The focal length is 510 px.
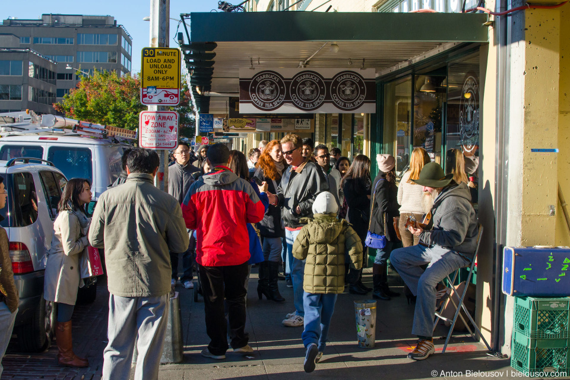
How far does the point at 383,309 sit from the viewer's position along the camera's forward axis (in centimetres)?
650

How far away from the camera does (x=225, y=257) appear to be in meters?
4.58

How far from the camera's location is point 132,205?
147 inches

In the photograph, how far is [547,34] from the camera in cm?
466

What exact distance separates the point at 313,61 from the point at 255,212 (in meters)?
4.41

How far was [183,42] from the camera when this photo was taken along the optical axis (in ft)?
22.1

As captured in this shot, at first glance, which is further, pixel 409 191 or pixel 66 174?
pixel 66 174

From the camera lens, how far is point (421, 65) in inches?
297

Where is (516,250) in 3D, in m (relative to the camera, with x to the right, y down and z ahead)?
(2.03, 0.53, 4.48)

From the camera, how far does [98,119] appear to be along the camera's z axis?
41000mm

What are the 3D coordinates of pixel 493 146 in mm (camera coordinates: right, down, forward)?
(2032, -420, 5004)

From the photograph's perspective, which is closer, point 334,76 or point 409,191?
point 409,191

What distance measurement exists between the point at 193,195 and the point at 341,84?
448 centimetres

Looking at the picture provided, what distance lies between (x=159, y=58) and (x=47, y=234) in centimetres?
235

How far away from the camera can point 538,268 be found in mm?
4477

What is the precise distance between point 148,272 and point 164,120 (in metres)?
2.68

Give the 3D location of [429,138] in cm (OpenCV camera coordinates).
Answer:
(216, -78, 766)

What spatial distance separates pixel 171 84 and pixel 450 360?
166 inches

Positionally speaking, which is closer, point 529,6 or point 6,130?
point 529,6

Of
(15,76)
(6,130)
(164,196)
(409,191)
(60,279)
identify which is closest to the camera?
(164,196)

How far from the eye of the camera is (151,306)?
3779mm

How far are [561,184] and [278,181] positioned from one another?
129 inches

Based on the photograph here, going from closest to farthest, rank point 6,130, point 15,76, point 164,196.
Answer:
1. point 164,196
2. point 6,130
3. point 15,76
